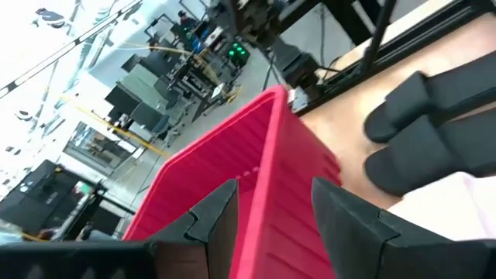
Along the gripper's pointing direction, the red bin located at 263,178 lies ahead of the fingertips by 160 mm.
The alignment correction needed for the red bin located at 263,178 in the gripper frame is 5 mm to the right and 82 mm down.
